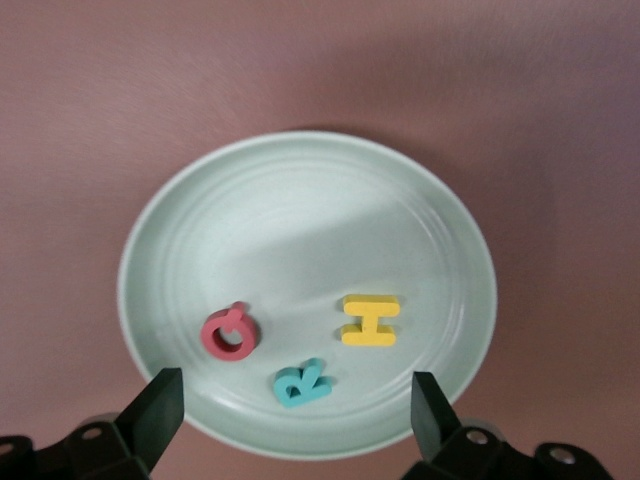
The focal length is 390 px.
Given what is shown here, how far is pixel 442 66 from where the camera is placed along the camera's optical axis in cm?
18.7

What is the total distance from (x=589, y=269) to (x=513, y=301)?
0.154ft

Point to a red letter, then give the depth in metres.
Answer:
[231,333], 0.236 metres

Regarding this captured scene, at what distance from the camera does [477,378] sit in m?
0.256

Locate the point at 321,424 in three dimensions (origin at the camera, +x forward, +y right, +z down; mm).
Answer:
(252, -1, 118)

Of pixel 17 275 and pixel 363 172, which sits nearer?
pixel 363 172

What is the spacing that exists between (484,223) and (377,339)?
0.090 meters

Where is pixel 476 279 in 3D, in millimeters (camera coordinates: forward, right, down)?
(204, 81, 19)

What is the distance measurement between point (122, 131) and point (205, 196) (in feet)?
0.175

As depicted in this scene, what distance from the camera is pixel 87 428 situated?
10.5 centimetres

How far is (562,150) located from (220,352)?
22.2 centimetres

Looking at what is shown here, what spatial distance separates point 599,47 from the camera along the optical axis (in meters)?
0.185

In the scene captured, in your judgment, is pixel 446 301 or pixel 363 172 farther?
pixel 446 301

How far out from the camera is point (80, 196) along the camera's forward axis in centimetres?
20.9

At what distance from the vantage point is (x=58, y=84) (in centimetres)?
18.8

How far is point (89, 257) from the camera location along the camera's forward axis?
0.222 meters

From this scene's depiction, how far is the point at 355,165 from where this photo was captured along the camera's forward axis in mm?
194

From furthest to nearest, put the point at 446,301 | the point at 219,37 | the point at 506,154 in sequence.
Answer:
the point at 446,301 > the point at 506,154 > the point at 219,37
